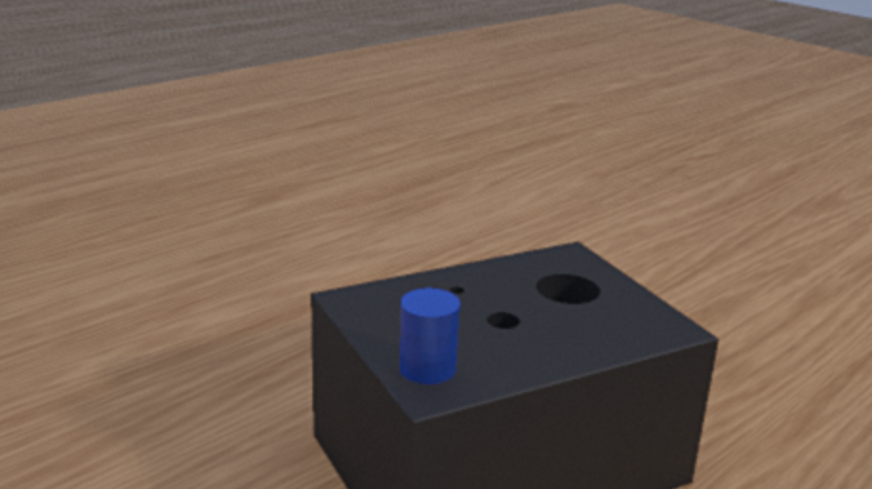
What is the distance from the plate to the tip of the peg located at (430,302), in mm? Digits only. 26
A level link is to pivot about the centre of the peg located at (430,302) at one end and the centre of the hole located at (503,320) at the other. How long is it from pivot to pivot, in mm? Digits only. 45
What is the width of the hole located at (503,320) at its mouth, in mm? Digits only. 13
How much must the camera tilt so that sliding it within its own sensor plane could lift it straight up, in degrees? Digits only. 25
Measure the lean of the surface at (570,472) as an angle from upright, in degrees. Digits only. 0
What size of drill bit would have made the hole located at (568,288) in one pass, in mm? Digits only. 26
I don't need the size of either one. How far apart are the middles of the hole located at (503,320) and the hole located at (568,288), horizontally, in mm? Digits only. 39
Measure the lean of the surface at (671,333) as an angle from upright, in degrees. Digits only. 90
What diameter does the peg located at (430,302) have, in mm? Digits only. 19
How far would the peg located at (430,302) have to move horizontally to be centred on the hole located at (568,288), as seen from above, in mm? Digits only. 84
